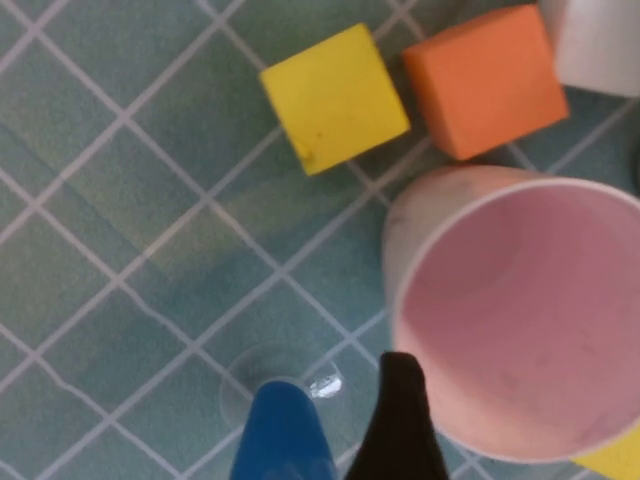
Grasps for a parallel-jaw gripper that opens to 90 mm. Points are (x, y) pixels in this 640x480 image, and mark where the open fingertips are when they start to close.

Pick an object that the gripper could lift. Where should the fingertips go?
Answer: [[301, 8], [364, 181]]

